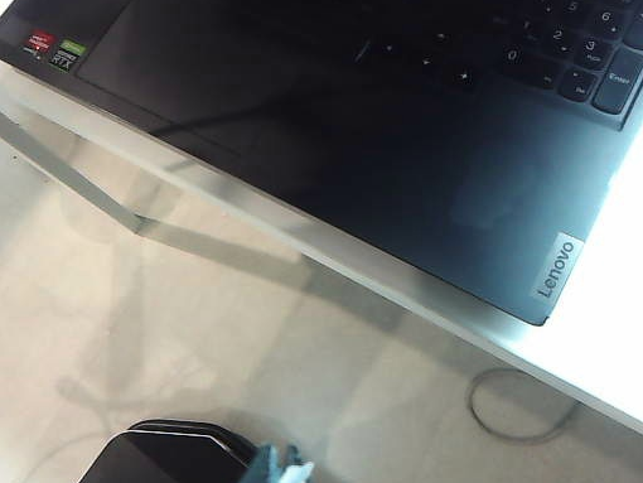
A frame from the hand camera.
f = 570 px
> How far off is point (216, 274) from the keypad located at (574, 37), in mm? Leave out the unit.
905
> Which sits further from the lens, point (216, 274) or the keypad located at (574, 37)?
point (216, 274)
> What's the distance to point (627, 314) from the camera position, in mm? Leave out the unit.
246
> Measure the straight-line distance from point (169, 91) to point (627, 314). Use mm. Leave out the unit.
248
